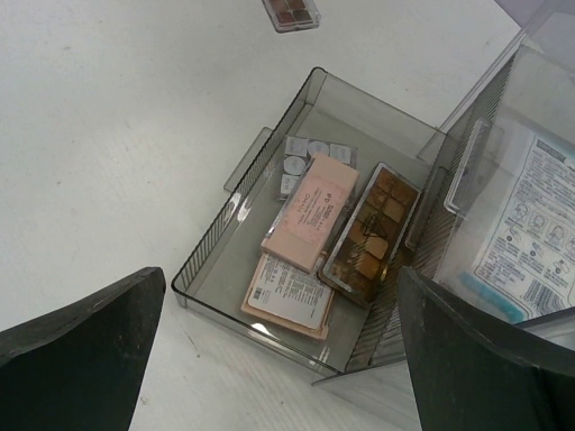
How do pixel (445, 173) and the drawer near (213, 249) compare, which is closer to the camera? pixel (445, 173)
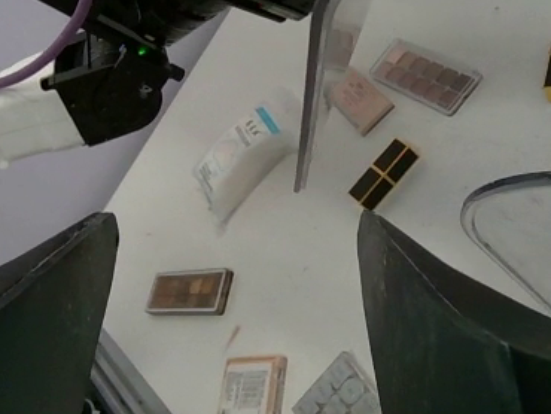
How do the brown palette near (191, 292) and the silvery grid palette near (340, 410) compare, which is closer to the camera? the silvery grid palette
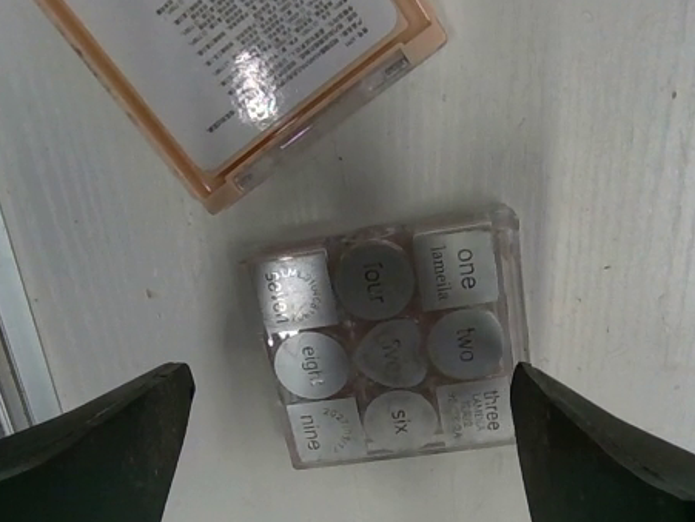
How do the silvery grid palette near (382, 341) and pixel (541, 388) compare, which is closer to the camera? pixel (541, 388)
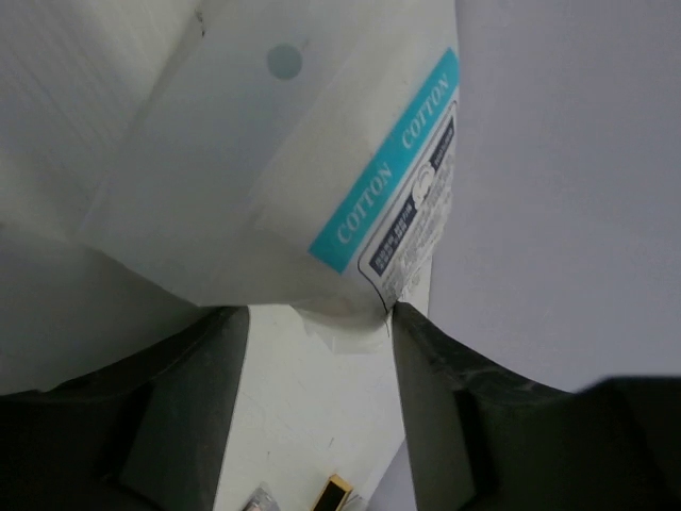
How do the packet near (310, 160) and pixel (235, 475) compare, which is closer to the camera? the packet near (310, 160)
